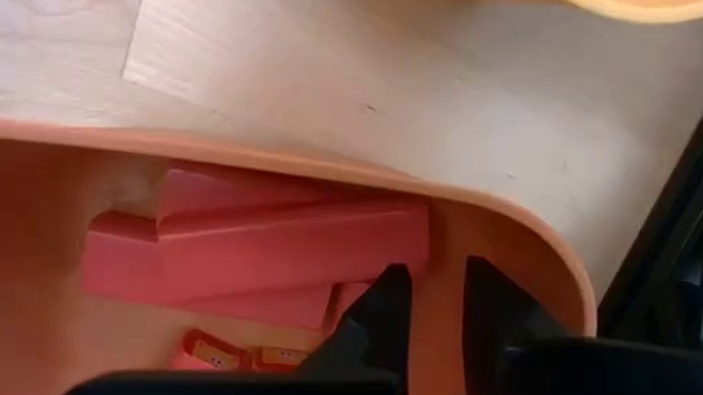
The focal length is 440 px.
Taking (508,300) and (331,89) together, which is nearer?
(508,300)

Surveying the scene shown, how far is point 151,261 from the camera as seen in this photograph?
0.433 ft

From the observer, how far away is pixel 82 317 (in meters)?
0.154

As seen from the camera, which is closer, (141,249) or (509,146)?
(141,249)

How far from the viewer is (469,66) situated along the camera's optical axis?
0.496ft

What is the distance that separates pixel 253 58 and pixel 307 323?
0.088 m

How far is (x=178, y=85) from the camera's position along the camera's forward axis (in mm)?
140

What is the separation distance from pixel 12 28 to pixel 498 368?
154 millimetres

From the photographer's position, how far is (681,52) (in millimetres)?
161

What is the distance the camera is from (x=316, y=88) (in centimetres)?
14.6

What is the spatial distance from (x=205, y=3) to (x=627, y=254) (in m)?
0.187

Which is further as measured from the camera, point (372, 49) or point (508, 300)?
point (372, 49)

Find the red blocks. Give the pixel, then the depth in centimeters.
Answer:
(256, 249), 13.3 centimeters

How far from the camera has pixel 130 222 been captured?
0.138 m

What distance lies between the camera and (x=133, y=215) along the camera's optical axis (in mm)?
145

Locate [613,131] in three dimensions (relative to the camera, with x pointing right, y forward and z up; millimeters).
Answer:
(101, 166, 25)

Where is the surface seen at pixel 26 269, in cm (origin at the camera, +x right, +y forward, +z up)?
(-9.9, 13.8, -2.2)

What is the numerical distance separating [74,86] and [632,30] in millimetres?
188
